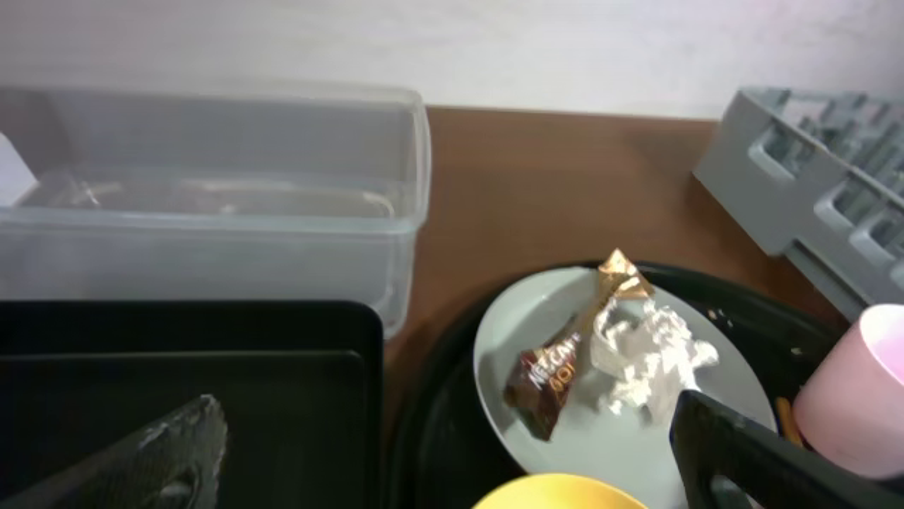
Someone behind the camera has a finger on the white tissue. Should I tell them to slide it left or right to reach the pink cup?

right

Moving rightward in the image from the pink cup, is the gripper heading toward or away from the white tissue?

away from

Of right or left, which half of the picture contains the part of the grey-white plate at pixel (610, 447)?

right

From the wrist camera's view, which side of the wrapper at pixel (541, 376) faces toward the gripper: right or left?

left

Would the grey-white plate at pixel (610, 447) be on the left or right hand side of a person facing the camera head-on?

left

